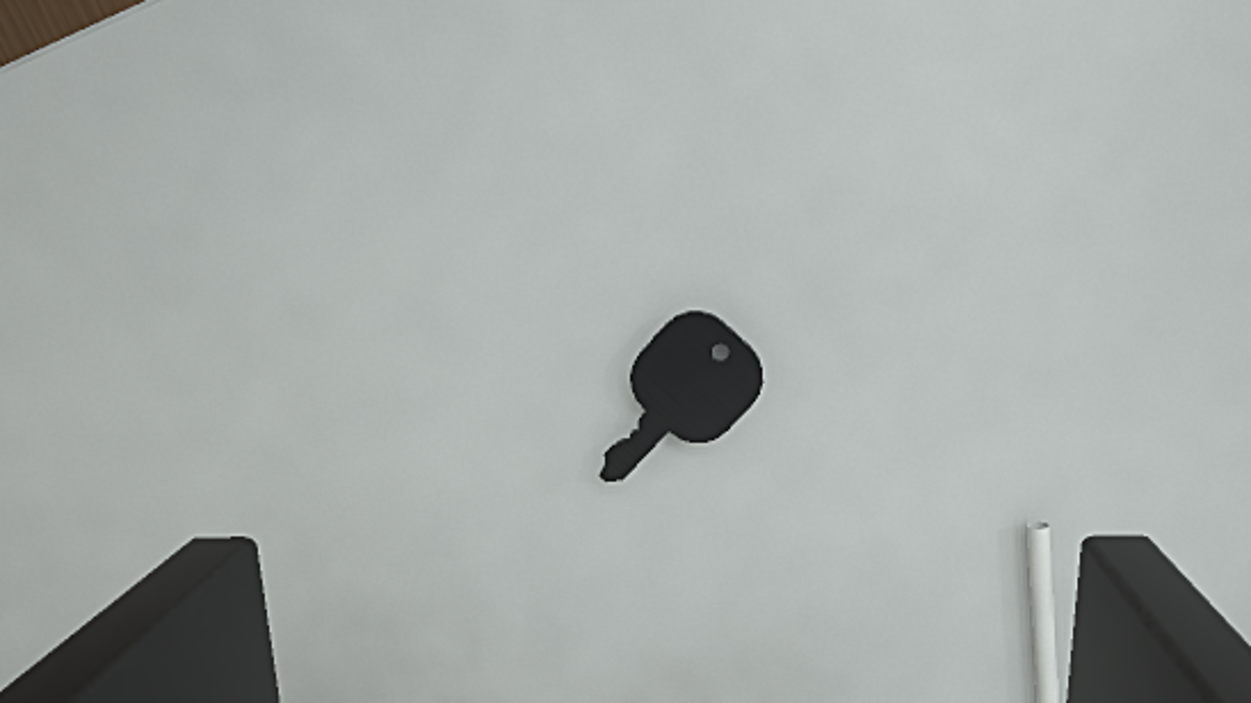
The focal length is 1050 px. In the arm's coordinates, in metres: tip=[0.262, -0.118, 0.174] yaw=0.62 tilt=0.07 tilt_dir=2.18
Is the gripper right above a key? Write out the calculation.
Key: pixel (685, 389)
Where the gripper would land: (701, 418)
Gap right in the picture ≈ -0.003 m
Gap up in the picture ≈ 0.007 m
Picture right, in the arm's axes = (cos(yaw), sin(yaw)) = (cos(0.62), sin(0.62)) = (0.814, 0.581)
Picture up, in the arm's axes = (-sin(yaw), cos(yaw)) = (-0.581, 0.814)
Move = gap right × picture right + gap up × picture up = -0.003 × (0.814, 0.581) + 0.007 × (-0.581, 0.814) = (-0.007, 0.004) m
Goal = tip + move = (0.262, -0.118) + (-0.007, 0.004) = (0.255, -0.114) m
Distance to move = √((-0.007)² + 0.004²) = 0.008 m
Lined up (within 0.02 m)? 0.008 < 0.02, so yes
